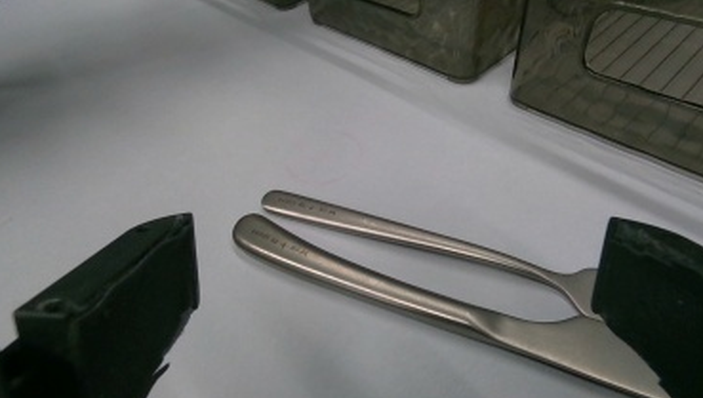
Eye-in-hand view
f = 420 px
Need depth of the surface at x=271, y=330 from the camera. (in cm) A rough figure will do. Approx. 15 cm
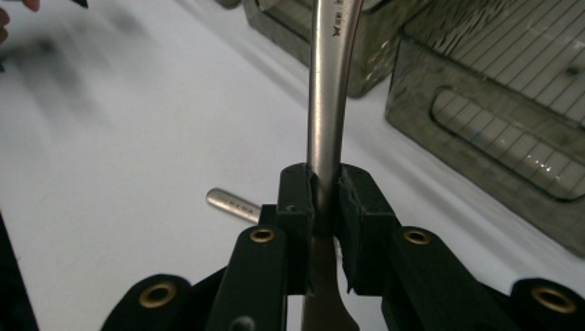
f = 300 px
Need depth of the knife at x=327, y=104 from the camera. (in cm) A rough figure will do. Approx. 9 cm
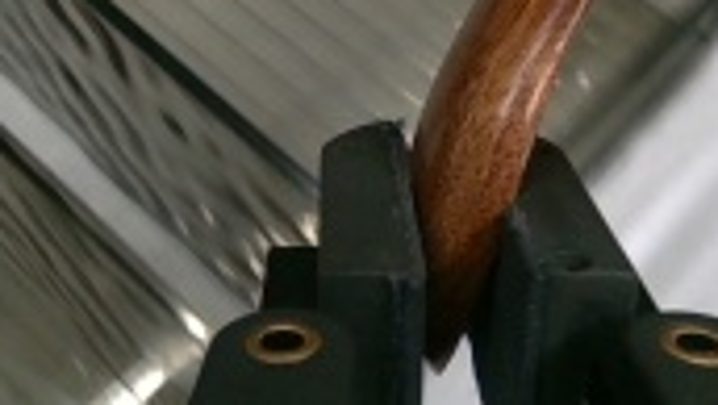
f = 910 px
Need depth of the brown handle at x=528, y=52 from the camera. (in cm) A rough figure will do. Approx. 9 cm
